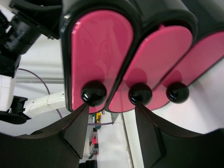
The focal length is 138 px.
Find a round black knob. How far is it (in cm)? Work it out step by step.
Position in the image: (94, 93)
Edge pixels: (84, 86), (103, 101)
Apparent size = sqrt((103 - 84)^2 + (101 - 86)^2) = 24 px
True size ≈ 2.8 cm
Distance from the camera = focal length * true size / apparent size = 138 * 2.8 / 24 = 16.1 cm
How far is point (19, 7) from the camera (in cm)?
25.0
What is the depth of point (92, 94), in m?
0.15
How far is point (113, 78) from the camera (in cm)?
16.0
